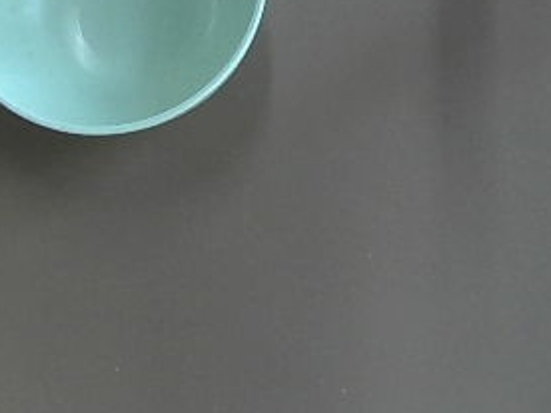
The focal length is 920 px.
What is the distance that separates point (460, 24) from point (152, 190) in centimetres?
16.1

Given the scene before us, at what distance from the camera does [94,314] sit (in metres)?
0.43

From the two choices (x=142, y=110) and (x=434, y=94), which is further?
(x=434, y=94)

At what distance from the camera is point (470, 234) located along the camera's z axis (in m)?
0.41

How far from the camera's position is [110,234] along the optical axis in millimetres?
428

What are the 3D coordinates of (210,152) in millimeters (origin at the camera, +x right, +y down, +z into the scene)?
(-30, -25, 427)

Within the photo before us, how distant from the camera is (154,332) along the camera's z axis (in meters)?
0.42

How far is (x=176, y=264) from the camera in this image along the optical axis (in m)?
0.42

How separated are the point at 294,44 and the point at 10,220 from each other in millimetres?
152

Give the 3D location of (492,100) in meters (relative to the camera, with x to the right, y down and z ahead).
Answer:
(0.099, -0.048, 0.416)

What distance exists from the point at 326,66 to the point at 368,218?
0.07m

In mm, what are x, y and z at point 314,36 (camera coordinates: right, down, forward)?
(18, -79, 426)

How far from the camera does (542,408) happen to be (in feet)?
1.32

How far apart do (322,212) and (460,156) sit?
6.8cm

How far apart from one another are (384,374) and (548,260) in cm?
8.8

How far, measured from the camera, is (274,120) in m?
0.42

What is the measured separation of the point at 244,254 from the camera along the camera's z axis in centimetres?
42.2

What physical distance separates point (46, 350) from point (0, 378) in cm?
2.3

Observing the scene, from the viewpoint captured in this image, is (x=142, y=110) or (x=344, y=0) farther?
(x=344, y=0)

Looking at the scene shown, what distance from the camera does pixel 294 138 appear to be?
1.389 feet
